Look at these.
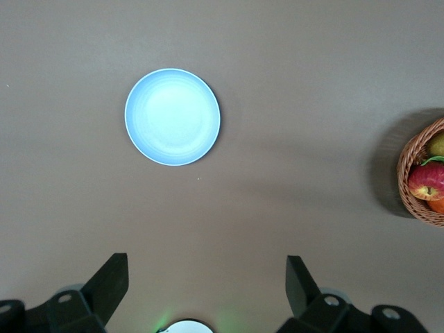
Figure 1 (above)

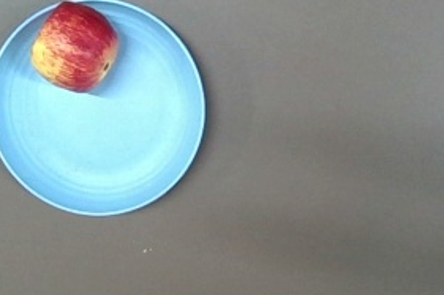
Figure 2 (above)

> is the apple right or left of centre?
left
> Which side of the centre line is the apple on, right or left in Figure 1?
right
